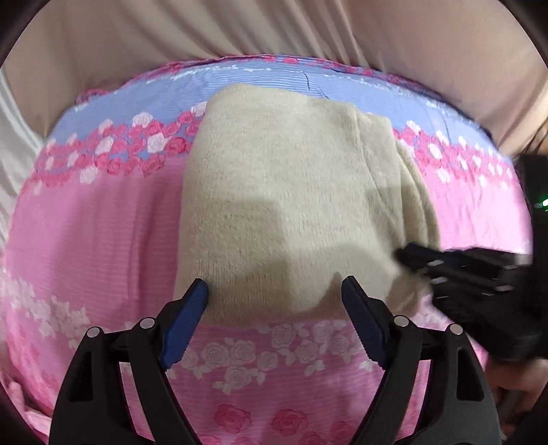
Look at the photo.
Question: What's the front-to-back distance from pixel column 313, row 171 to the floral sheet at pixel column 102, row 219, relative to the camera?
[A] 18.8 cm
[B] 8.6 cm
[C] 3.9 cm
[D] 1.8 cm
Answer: C

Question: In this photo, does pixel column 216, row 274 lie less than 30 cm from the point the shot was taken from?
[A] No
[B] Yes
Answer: B

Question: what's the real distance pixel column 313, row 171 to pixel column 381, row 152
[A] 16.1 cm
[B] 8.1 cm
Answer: B

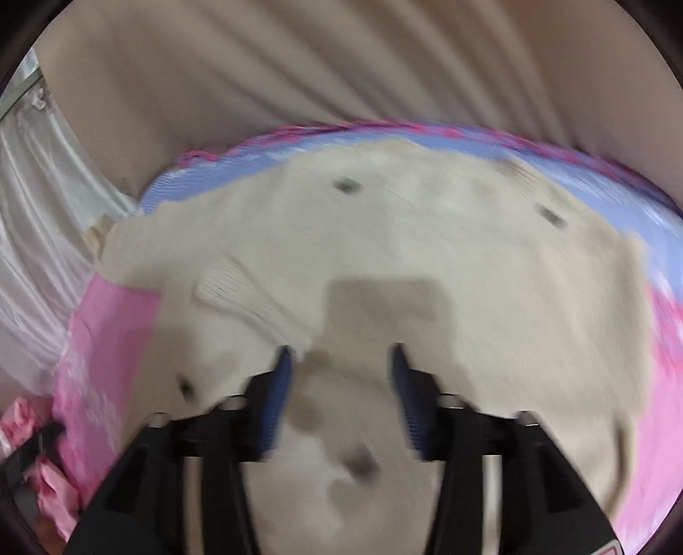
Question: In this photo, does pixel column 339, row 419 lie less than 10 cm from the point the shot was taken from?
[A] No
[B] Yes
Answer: A

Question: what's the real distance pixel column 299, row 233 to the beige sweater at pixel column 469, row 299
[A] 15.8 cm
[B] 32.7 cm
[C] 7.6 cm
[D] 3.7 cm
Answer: A

